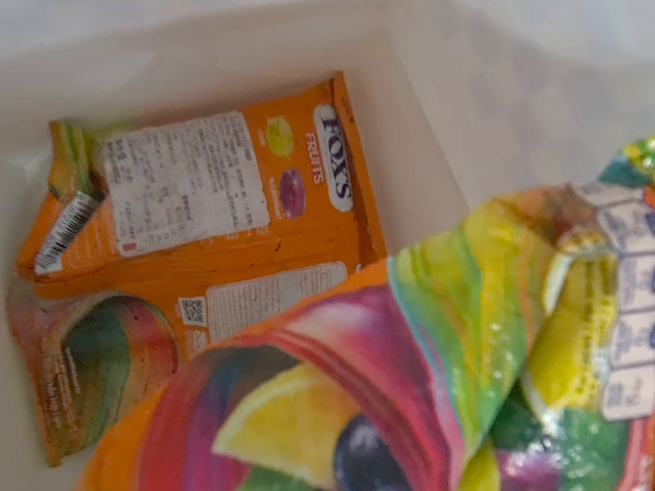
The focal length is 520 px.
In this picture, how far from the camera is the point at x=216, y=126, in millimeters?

Approximately 210mm.

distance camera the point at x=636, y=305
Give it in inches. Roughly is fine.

Approximately 3in.

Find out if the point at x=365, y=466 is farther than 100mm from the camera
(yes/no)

No.

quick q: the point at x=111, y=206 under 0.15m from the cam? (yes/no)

No.

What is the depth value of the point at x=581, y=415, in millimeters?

Approximately 85mm.

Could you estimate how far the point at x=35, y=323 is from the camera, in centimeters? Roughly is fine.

Approximately 20cm.

